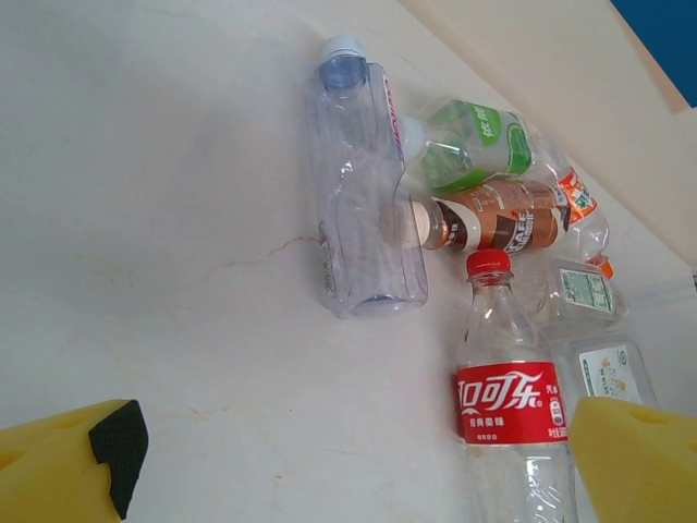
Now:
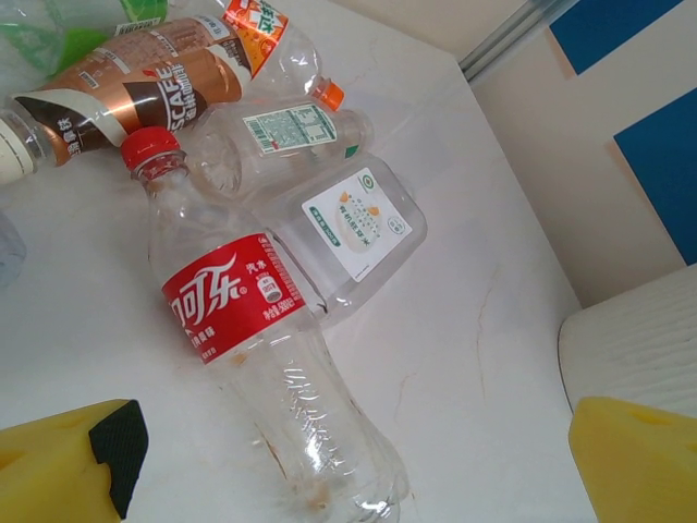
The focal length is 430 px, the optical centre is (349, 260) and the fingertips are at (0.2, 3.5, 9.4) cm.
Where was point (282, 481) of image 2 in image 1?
out of view
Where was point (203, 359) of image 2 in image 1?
[472, 438]
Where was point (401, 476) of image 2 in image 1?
out of view
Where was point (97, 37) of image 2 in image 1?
[485, 177]
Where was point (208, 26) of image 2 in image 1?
[556, 194]
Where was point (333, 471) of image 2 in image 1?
out of view
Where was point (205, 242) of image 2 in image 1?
[513, 350]
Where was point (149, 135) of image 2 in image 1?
[495, 255]
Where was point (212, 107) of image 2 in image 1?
[532, 248]
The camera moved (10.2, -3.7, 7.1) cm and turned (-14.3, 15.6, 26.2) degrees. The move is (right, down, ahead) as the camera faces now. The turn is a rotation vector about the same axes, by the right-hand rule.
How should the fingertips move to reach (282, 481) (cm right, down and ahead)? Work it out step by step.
In image 1: out of view, so can't triangulate
Depth by eye ≈ 23.8 cm
Right of the camera = (x − centre x) × depth ÷ focal length = (282 − 349) × 23.8 ÷ 430 = -3.7 cm
Down from the camera = (y − centre y) × depth ÷ focal length = (481 − 260) × 23.8 ÷ 430 = 12.2 cm
Offset = (right, down, depth) − fingertips = (-3.7, 12.2, 23.8) − (0.2, 3.5, 9.4) = (-3.9, 8.7, 14.4) cm
Between the fingers? no
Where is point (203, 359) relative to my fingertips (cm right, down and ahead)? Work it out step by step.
In image 1: (472, 438)
Lens distortion: small
Corrected for the turn = (472, 438) rotated by (14.3, -15.6, -26.2) degrees = (387, 280)
Parallax in x = 387 − 203 = 184 px
Pixels from centre = 387 − 349 = 38 px
Depth = (focal length × move right − pixels from centre × move ahead) ÷ parallax = (430 × 10.2 − 38 × 7.1) ÷ 184 = (4386 − 269.8) ÷ 184 = 4116.2 ÷ 184 = 22.4 cm
Right of the camera = (x − centre x) × depth ÷ focal length = (203 − 349) × 22.4 ÷ 430 = -7.6 cm
Down from the camera = (y − centre y) × depth ÷ focal length = (359 − 260) × 22.4 ÷ 430 = 5.2 cm
Offset = (right, down, depth) − fingertips = (-7.6, 5.2, 22.4) − (0.2, 3.5, 9.4) = (-7.8, 1.7, 13.0) cm
Between the fingers? no
